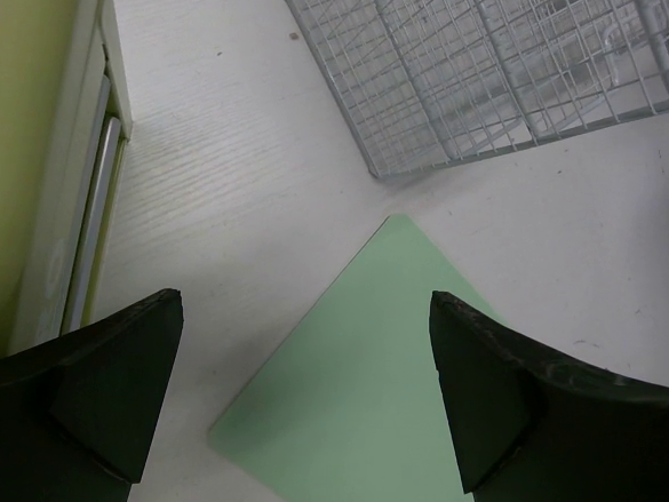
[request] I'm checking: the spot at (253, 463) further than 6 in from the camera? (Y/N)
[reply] Y.
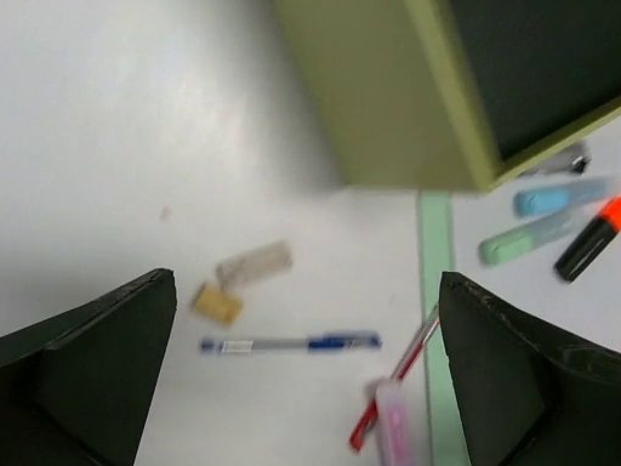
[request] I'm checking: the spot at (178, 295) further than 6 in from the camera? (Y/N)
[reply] Y.
